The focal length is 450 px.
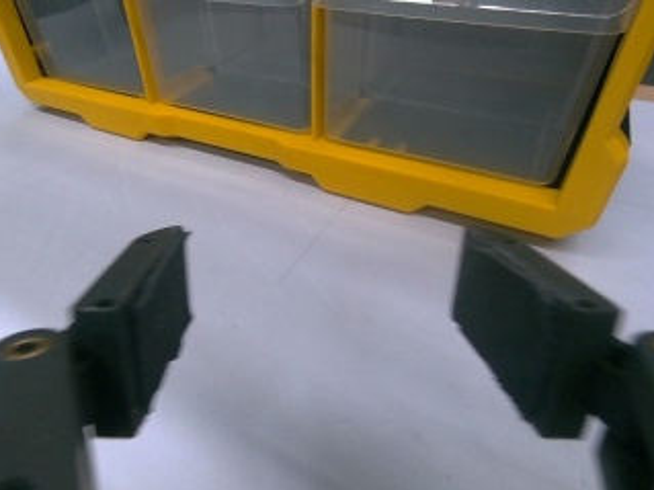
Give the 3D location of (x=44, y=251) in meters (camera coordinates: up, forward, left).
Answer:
(-0.003, 0.208, 0.140)

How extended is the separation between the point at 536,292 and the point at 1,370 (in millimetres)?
84

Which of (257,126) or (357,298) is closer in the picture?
(357,298)

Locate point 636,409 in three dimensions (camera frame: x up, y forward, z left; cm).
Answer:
(-2.2, 6.5, -4.2)

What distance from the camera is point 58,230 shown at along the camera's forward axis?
22.0cm

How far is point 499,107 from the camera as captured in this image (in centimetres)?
19.5

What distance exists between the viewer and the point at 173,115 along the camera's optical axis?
0.27 m

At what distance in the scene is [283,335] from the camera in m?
0.17

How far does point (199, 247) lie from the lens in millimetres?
213

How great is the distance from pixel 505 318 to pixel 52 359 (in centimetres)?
7.8

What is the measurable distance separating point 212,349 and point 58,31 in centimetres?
25.9

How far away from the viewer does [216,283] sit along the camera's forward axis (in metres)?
0.19

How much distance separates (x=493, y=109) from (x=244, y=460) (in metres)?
0.17

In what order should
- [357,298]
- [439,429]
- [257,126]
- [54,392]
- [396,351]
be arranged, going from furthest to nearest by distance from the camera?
[257,126] > [357,298] > [396,351] > [439,429] > [54,392]

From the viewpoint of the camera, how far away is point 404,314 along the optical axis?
0.18 metres

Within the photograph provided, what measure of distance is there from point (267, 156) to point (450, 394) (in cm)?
16.1

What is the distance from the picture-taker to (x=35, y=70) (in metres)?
0.32

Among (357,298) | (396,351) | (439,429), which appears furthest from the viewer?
(357,298)

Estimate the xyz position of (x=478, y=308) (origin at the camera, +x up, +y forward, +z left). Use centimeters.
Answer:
(-1.3, 9.7, -3.2)

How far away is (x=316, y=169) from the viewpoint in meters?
0.24

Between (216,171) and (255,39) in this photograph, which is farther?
(216,171)

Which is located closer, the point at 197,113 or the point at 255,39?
the point at 255,39

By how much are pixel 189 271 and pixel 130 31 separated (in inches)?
6.35
